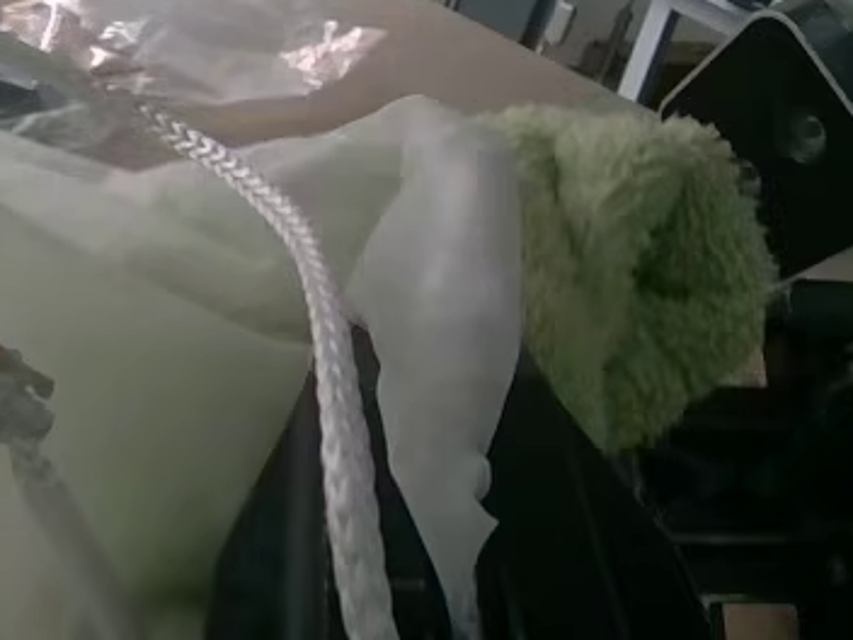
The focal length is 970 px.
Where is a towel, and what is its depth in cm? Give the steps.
Position in the image: (648, 270)
Endpoints: (618, 117), (669, 425)
Apparent span = sqrt((669 - 618)**2 + (425 - 117)**2) = 312 px
Actual span ~ 3.6 cm
Depth = focal length * actual span / apparent span = 970 * 3.6 / 312 = 11.2 cm
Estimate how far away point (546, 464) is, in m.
0.068
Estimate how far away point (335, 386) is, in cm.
6.8
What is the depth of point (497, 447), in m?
0.069
